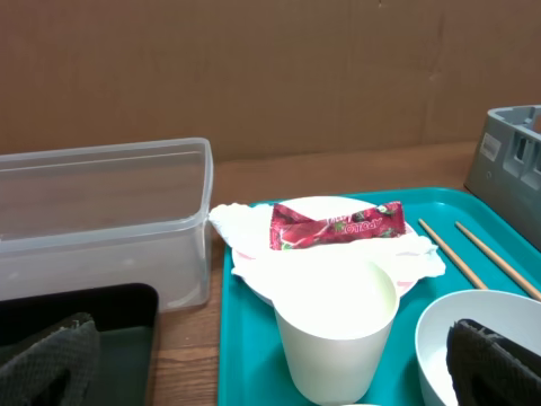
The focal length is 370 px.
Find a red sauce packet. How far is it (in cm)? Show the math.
Position in the image: (298, 232)
Endpoints: (270, 227), (403, 224)
Size in the image = √((403 − 270)² + (227 − 224)²) = 133 px
Actual size ≈ 13.2 cm
Distance = focal length × actual size ÷ size in the image = 370 × 13.2 ÷ 133 = 36.7 cm
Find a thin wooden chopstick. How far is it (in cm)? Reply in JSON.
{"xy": [452, 255], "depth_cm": 36.2}
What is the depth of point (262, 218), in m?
0.40
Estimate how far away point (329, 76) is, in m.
0.57
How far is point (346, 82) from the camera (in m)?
0.57
